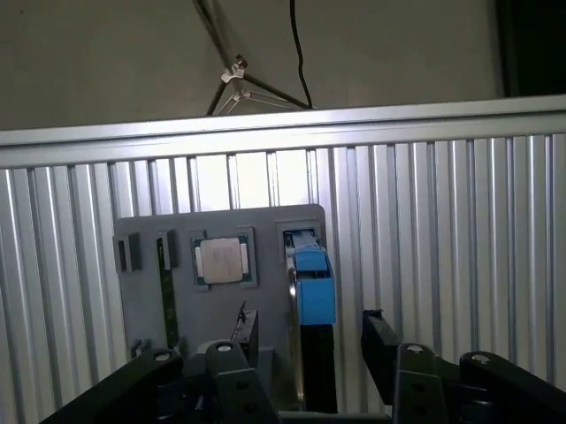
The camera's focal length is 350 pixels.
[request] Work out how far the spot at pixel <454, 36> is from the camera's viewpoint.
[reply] 43.3 in
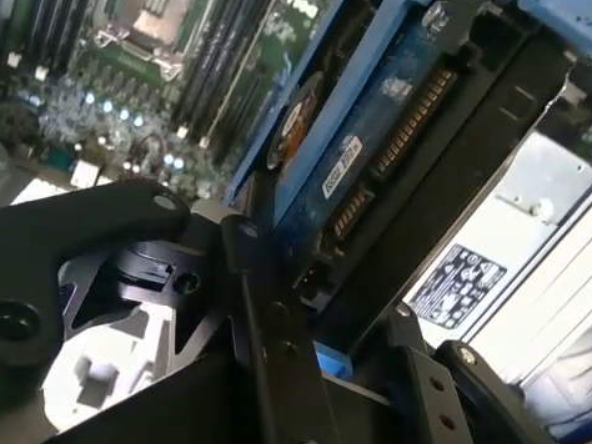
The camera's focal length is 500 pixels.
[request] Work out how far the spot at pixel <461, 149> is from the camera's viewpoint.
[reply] 3.9 in
